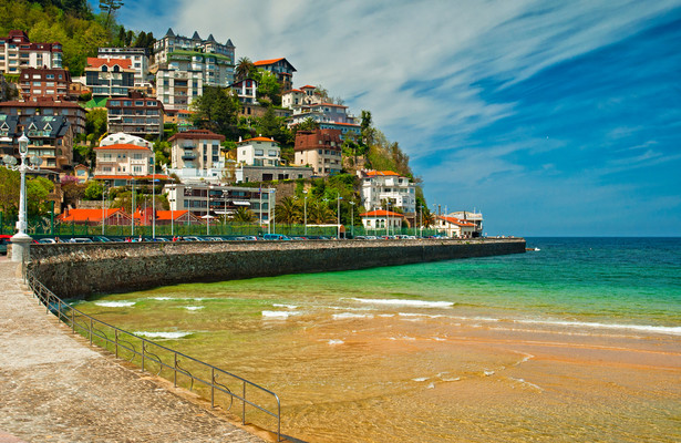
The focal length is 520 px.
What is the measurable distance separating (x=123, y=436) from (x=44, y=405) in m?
1.81

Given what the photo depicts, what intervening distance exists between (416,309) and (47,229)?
96.0 feet

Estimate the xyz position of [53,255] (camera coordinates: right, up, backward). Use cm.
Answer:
(-1577, -186, -2880)

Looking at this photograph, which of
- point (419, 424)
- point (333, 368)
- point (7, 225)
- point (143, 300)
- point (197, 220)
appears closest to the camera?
point (419, 424)

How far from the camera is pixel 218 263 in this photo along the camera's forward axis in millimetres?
43281

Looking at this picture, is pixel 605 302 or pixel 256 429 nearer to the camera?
pixel 256 429

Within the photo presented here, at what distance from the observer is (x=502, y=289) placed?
38.0 m

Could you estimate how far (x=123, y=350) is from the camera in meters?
15.7

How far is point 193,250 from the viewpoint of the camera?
136ft

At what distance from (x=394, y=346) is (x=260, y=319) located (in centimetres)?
733

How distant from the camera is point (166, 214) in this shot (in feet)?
240

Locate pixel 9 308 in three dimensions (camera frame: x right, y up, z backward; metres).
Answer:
(-9.50, -2.50, -15.03)

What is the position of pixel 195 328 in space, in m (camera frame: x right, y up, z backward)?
(-5.59, -4.12, -20.17)

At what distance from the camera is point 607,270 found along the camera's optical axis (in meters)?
61.1

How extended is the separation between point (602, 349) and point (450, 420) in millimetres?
9475

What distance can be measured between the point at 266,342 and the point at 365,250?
4556 centimetres

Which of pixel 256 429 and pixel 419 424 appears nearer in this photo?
pixel 256 429

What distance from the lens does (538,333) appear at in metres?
20.2

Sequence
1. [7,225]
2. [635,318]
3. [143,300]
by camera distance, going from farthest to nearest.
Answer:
[7,225] > [143,300] > [635,318]

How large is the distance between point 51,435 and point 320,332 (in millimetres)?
13222

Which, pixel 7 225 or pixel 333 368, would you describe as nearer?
pixel 333 368

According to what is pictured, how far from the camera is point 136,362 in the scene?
14664 mm

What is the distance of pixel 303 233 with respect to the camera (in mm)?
70062
